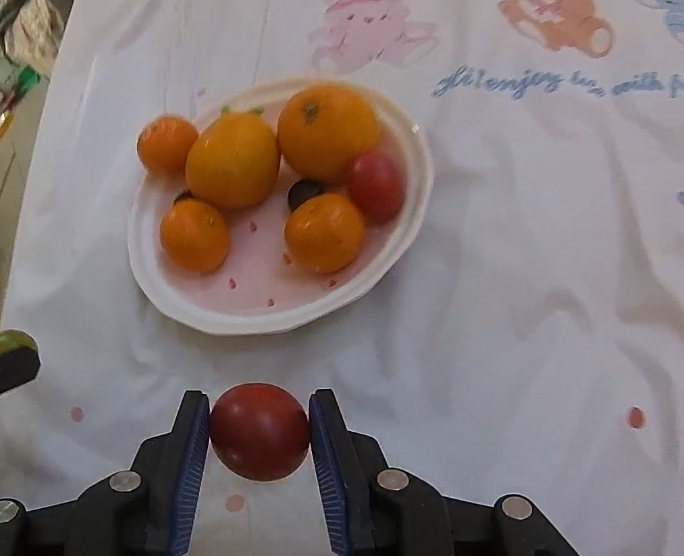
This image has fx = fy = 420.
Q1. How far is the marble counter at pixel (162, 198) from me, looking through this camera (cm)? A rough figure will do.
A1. Not in view

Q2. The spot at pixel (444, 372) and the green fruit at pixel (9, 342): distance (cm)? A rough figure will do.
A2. 22 centimetres

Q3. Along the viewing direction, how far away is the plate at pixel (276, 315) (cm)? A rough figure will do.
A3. 21 centimetres

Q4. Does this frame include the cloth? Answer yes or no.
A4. Yes

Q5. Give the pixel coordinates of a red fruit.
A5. (259, 433)

